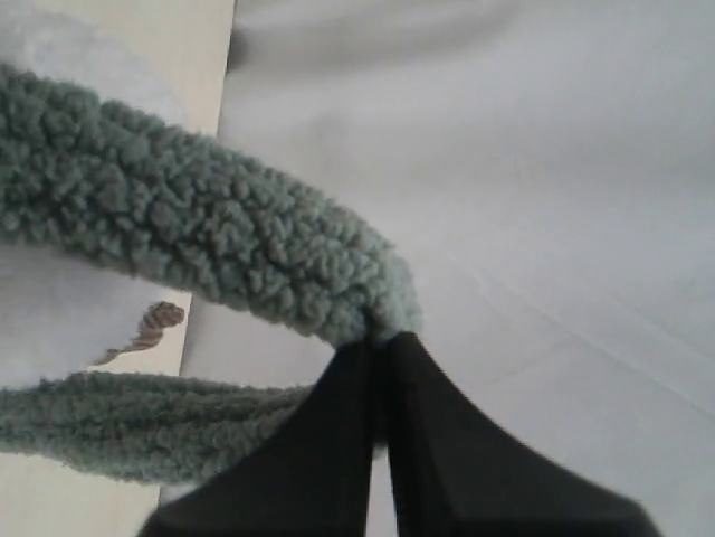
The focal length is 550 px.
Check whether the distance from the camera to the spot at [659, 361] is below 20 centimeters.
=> No
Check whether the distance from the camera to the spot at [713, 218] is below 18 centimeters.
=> No
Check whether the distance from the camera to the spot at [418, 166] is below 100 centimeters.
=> Yes
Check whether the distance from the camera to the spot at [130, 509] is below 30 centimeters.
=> No
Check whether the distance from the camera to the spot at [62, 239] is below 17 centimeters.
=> Yes
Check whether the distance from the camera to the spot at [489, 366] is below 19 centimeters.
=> No
